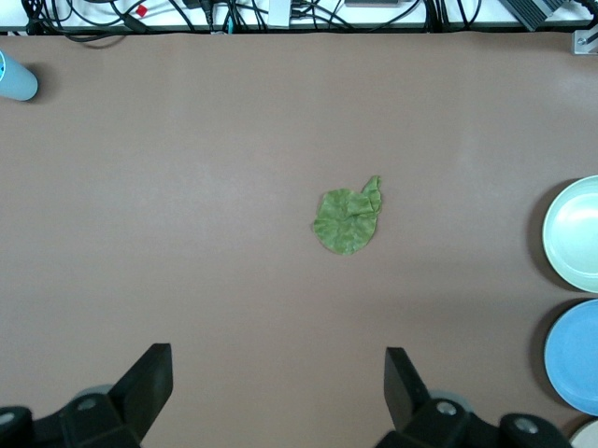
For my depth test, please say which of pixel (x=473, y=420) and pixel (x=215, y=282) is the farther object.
Pixel (x=215, y=282) sits farther back.
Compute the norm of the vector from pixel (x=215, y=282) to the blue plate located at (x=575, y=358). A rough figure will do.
I'd say 656 mm.
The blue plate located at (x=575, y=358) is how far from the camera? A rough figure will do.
625 mm.
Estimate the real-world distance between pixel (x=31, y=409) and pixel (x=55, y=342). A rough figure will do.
Just about 140 mm.
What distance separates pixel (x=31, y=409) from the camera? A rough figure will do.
It's 709 mm away.
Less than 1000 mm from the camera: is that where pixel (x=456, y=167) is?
yep
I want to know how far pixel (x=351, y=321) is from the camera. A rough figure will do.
I'd estimate 682 mm.
